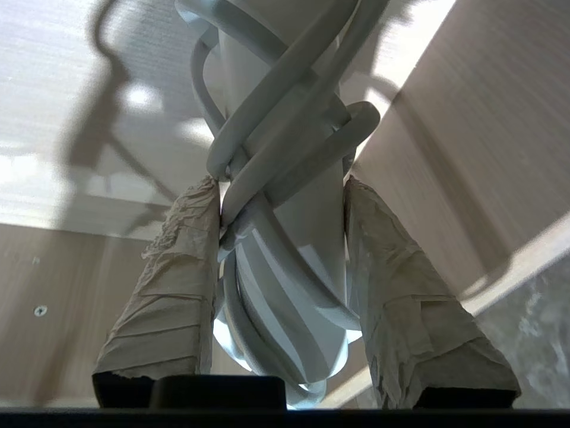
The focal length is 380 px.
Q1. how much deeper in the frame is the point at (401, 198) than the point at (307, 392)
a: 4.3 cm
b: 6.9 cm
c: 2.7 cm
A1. b

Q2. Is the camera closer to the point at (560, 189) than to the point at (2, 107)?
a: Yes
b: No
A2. a

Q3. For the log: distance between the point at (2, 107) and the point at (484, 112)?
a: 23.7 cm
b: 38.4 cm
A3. a

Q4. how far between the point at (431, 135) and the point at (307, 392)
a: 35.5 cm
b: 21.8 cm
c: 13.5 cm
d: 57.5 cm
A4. c

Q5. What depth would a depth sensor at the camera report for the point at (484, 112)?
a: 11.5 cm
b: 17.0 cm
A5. b

